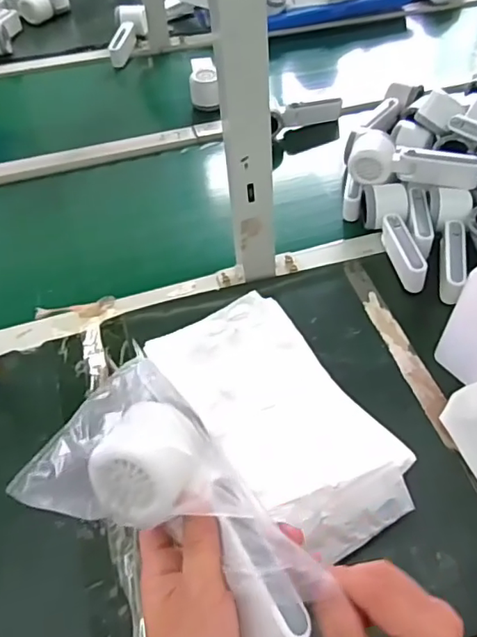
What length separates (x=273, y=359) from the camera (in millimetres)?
532

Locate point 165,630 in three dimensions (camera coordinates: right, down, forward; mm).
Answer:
(-39, 171, 317)

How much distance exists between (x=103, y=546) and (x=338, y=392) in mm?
246

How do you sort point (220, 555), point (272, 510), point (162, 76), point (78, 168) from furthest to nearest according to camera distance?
1. point (162, 76)
2. point (78, 168)
3. point (272, 510)
4. point (220, 555)

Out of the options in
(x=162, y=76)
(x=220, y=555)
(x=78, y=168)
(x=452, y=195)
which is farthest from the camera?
(x=162, y=76)

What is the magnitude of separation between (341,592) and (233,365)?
23.9 cm

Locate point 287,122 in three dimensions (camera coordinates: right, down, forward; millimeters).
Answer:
(81, -318, 862)

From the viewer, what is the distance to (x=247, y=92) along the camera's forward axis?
0.47 meters

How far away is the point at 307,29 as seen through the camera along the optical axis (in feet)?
3.76

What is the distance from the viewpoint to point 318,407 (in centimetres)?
51.2

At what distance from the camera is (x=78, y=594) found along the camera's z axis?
1.595ft

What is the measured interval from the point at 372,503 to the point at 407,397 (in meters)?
0.14

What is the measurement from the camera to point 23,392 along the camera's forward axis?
23.64 inches

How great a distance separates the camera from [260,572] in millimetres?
320

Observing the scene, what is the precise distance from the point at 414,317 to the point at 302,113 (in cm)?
42.6

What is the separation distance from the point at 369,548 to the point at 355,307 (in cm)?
26.9

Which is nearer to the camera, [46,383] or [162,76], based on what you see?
[46,383]

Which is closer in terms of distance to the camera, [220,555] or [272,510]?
[220,555]

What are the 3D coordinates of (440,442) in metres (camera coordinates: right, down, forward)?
(0.198, 0.120, 0.525)

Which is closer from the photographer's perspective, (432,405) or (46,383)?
(432,405)

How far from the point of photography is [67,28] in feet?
4.08

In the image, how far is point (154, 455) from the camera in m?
0.33

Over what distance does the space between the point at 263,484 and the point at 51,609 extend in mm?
200
